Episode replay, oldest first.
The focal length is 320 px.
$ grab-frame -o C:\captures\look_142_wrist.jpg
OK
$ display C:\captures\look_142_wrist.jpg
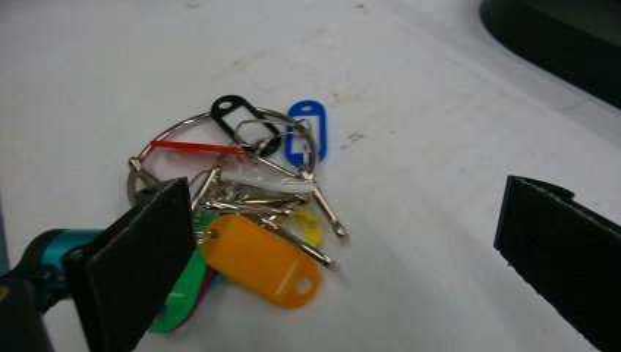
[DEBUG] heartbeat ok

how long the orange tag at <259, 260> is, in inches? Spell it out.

two inches

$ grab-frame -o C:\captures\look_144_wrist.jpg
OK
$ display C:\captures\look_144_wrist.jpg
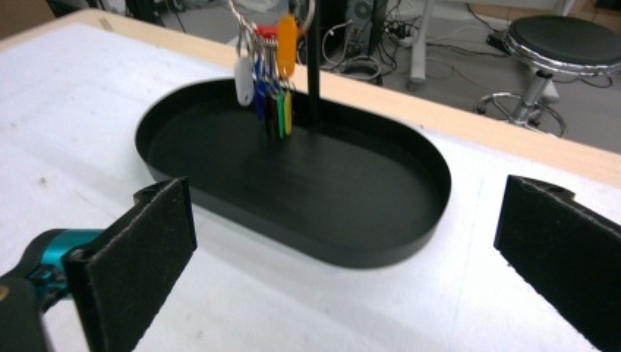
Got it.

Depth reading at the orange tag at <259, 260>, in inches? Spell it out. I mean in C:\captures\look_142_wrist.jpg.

five inches

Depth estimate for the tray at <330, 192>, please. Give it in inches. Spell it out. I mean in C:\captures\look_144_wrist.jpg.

eleven inches

